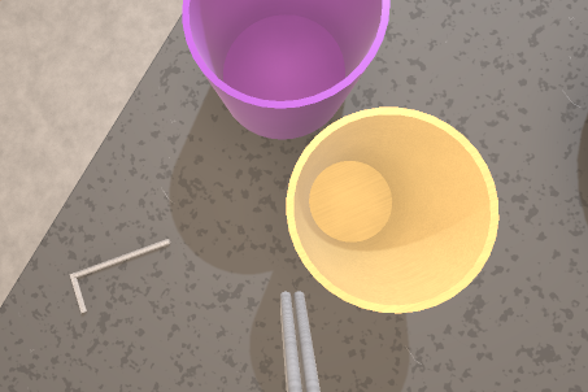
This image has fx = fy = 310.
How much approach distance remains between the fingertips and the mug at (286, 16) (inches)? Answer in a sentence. Only counting the approach direction, the mug at (286, 16) is forward of the fingertip plane by 5.8 inches.
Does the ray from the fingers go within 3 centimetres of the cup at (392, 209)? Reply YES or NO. NO
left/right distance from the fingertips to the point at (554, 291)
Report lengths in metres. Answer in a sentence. Seen from the wrist camera, the point at (554, 291) is offset from the fingertips by 0.164 metres to the right.
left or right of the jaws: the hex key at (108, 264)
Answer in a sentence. In the photo, the hex key at (108, 264) is found to the left of the gripper.
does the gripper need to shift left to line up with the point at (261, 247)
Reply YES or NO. YES
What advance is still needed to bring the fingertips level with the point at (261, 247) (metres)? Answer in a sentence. The remaining forward travel before the fingers are even with the point at (261, 247) is 0.075 metres.
